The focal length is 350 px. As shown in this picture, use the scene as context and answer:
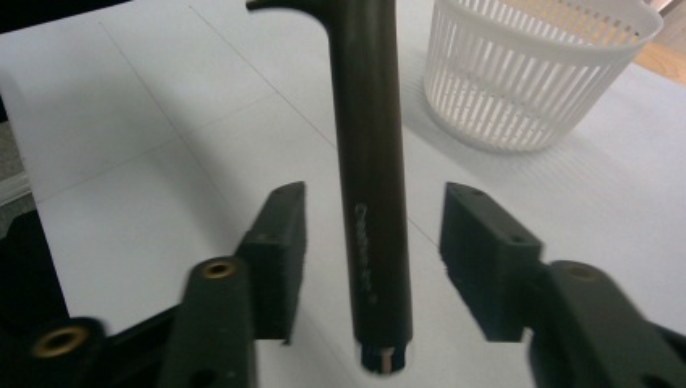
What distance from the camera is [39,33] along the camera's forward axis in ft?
1.21

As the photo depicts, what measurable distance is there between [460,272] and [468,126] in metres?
0.20

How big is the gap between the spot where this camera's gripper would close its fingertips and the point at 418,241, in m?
0.13

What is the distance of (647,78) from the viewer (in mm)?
331

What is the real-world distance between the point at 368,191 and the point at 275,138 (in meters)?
0.21

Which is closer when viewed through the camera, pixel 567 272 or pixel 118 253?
pixel 567 272

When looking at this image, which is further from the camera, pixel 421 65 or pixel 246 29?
pixel 246 29

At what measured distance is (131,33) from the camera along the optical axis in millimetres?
371

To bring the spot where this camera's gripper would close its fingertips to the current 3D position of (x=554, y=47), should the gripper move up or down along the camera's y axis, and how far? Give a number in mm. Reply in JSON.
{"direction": "up", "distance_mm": 89}

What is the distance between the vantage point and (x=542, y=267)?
69 mm

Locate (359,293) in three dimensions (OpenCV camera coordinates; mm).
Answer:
(5, 29, 103)

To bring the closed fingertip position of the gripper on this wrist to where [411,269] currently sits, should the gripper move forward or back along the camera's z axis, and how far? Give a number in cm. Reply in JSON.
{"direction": "forward", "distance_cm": 10.7}

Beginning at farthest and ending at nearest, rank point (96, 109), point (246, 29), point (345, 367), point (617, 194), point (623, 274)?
point (246, 29) → point (96, 109) → point (617, 194) → point (623, 274) → point (345, 367)

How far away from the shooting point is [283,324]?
0.08 metres

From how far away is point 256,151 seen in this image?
0.905ft

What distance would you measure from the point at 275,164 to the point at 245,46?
167mm

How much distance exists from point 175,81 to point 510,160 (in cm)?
30.1

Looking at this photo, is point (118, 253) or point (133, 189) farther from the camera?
point (133, 189)

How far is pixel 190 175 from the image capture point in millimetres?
261

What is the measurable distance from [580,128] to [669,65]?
7.58 inches

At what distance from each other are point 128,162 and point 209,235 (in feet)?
0.32

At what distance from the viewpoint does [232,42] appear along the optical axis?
364 millimetres

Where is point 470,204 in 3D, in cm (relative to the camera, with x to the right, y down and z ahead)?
(3.2, 0.3, 8.8)

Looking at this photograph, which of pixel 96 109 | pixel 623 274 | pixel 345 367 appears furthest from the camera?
pixel 96 109

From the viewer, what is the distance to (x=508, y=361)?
0.19m

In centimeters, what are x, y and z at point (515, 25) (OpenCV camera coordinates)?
(14.2, -13.9, 28.7)

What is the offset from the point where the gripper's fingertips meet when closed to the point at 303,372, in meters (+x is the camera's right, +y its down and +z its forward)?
(-0.029, 0.088, 0.072)
